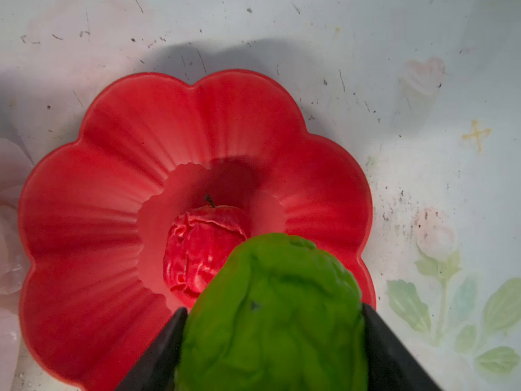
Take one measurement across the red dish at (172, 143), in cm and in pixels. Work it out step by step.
Physical size ≈ 23.7 cm
Edges: (31, 261), (352, 157)
Size in pixels = √((352 - 31)² + (261 - 157)²) = 337 px
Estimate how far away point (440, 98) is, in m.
0.232
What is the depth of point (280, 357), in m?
0.072
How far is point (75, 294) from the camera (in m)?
0.199
